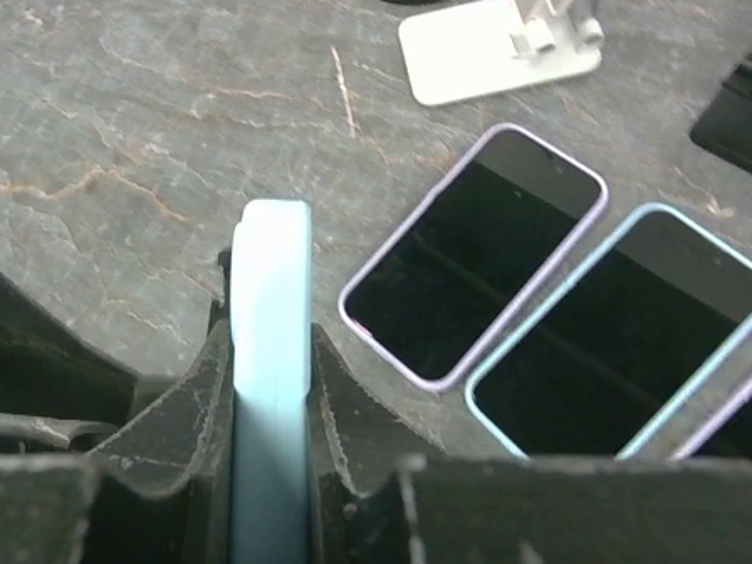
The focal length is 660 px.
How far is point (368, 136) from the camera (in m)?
0.40
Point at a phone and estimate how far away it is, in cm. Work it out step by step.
Location: (443, 286)
Edges: (381, 356), (563, 154)
Span in pixels = sqrt((563 - 381)^2 + (356 - 154)^2) = 272 px
Actual span ≈ 15.0 cm
Distance from the camera = focal length * actual span / span in pixels = 660 * 15.0 / 272 = 36.4 cm
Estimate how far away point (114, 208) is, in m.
0.42
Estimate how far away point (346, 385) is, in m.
0.11
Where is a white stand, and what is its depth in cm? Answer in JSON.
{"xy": [537, 34], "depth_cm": 35.4}
